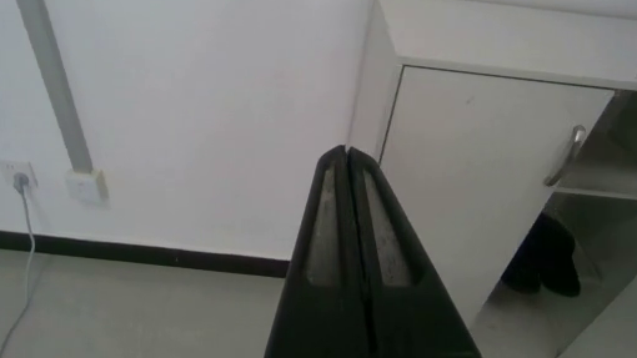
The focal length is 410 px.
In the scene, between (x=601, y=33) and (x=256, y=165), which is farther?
(x=256, y=165)

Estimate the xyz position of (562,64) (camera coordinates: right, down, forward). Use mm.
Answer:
(274, -129, 461)

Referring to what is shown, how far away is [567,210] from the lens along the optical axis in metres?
0.890

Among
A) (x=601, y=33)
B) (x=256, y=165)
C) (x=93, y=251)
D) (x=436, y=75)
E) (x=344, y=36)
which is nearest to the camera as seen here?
(x=436, y=75)

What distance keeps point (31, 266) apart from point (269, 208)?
2.132 feet

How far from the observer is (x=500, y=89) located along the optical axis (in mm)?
449

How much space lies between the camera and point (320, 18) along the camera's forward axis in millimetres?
678

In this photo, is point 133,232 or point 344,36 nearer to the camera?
point 344,36

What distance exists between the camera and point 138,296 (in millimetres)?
1006

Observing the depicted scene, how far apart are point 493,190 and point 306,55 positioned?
0.385 meters

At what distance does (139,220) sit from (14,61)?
418 millimetres

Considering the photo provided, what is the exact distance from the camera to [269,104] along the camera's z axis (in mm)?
778

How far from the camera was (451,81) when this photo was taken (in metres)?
0.442

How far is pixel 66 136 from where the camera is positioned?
0.814 metres

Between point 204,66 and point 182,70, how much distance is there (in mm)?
41

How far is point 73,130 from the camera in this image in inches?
32.00

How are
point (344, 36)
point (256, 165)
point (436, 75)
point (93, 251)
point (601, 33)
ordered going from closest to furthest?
point (436, 75) < point (601, 33) < point (344, 36) < point (256, 165) < point (93, 251)

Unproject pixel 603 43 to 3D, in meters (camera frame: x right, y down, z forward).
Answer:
(0.377, -0.180, 0.542)

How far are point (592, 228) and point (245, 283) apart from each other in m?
0.795

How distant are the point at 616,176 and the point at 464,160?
0.350m

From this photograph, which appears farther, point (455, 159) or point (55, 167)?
point (55, 167)

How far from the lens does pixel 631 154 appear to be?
2.397ft

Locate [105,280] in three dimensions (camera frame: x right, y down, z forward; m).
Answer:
(-0.542, 0.257, 1.027)
